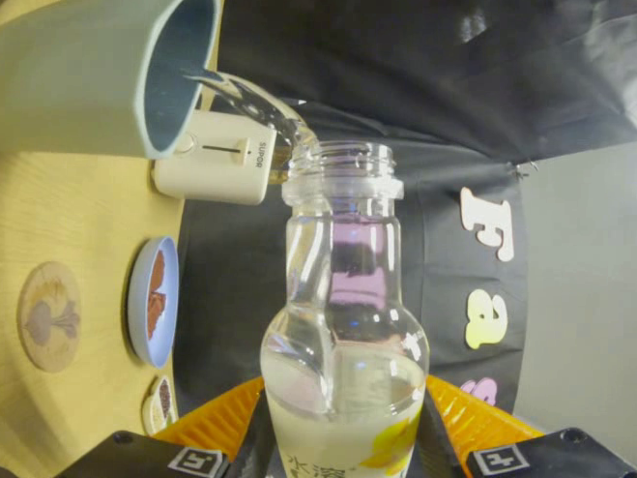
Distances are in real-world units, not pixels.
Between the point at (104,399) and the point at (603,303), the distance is 1.902 m.
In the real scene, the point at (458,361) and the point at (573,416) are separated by 1.070 m, point to point.
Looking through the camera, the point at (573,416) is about 1.060 m away.
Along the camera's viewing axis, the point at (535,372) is 1.395 m out.
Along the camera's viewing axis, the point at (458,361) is 1.053 m out.
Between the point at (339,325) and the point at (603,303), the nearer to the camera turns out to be the point at (339,325).
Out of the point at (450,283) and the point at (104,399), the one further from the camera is the point at (450,283).
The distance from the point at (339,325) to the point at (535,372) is 2.004 m.
